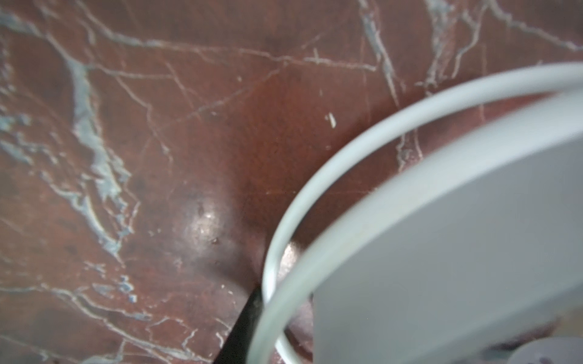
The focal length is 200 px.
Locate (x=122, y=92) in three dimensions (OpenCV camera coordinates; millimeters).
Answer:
(-51, -25, 61)

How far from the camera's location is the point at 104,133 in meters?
0.065

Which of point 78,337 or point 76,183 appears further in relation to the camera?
point 78,337

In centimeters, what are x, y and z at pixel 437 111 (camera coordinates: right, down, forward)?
(4.8, -2.1, 6.7)

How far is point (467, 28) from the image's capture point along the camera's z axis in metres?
0.061

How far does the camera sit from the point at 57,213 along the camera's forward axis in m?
0.074

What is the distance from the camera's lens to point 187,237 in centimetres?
8.2

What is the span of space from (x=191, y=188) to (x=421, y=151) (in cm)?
8.5

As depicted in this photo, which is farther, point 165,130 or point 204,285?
point 204,285

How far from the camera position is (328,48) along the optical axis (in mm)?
61

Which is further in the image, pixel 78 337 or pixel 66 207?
pixel 78 337

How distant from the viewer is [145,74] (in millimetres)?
60

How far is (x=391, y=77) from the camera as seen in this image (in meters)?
0.065

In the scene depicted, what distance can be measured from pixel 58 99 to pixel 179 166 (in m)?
0.037

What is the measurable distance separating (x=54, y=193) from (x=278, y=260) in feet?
0.275

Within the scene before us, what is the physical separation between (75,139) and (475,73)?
0.130 meters

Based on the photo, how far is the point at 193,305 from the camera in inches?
3.78

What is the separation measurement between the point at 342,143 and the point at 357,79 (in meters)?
0.019

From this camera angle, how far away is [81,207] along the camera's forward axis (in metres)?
0.074

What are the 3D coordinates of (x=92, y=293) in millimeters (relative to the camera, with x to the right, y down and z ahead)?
(-87, 46, 89)

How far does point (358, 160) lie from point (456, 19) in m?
0.047
